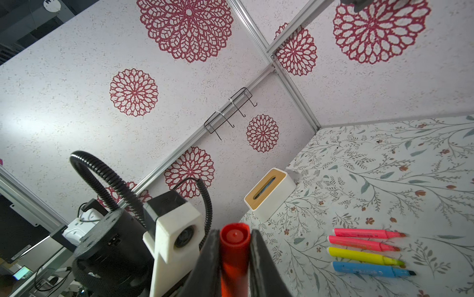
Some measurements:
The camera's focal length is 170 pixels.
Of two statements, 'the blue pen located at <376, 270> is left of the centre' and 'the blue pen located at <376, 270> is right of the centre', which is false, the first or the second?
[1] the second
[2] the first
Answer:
2
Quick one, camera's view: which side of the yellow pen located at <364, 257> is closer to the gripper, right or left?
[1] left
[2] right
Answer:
1
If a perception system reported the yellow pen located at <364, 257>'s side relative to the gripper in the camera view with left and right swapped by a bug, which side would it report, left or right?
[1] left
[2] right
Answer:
1
